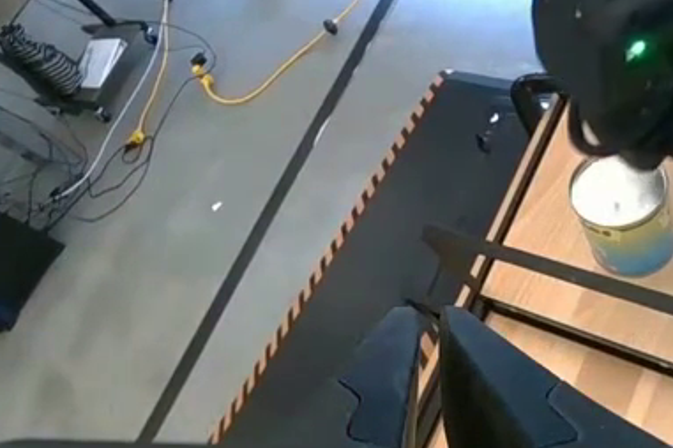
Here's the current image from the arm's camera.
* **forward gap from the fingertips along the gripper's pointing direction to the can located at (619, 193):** 30 cm
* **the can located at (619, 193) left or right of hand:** right
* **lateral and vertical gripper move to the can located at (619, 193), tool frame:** right 17 cm, down 6 cm
